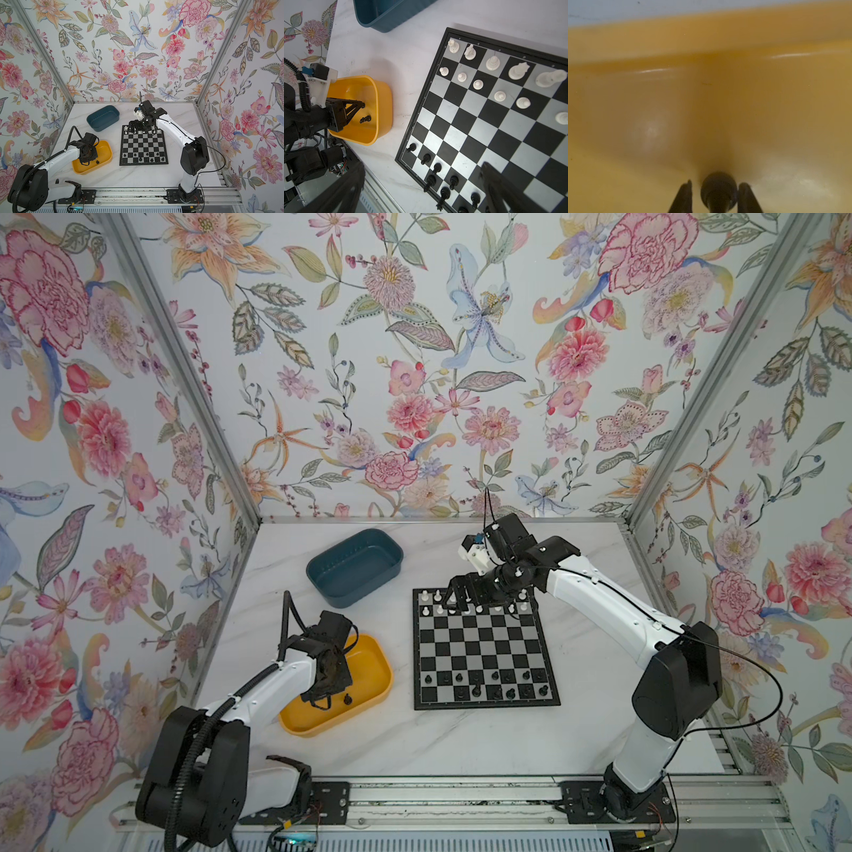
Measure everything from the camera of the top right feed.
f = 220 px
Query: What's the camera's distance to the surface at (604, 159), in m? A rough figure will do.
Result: 0.12 m
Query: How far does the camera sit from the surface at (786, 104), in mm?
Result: 101 mm
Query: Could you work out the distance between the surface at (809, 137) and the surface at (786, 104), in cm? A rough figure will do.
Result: 2 cm
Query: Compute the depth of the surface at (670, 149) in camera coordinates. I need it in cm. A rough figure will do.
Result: 11 cm
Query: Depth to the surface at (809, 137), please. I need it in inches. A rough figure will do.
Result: 4 in
